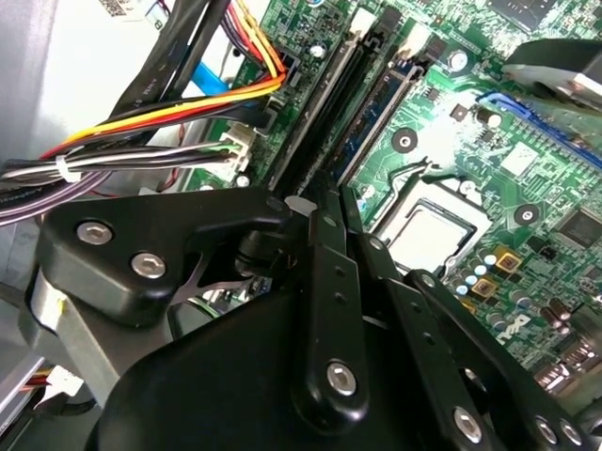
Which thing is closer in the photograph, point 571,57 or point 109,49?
point 571,57

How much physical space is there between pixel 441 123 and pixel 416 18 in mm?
45

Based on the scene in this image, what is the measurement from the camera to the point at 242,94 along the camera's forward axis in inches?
4.99

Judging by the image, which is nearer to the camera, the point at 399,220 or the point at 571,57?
the point at 571,57

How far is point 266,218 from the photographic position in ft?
0.36

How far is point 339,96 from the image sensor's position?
15.7 cm

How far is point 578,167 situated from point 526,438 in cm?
14.7

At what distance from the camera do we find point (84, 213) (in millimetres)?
78

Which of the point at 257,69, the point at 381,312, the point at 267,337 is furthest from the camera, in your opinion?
the point at 257,69

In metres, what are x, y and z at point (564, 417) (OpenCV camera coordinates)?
(0.063, 0.047, 0.088)

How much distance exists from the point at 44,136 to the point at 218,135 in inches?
4.04

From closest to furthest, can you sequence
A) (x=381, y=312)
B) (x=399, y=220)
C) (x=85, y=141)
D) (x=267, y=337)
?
(x=267, y=337) → (x=381, y=312) → (x=85, y=141) → (x=399, y=220)

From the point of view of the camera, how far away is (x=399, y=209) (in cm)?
18.2

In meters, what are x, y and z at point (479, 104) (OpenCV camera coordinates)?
(0.079, -0.052, 0.163)

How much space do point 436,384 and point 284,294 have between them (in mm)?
38

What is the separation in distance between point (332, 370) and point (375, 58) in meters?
0.13

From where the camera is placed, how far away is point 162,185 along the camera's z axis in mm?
198

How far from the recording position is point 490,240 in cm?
19.3

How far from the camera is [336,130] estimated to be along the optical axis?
166 mm

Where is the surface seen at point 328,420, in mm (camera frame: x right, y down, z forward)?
(5, 32, 60)

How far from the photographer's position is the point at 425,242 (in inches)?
7.43

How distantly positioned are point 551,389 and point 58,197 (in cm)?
28.3

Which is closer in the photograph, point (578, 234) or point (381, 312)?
point (381, 312)
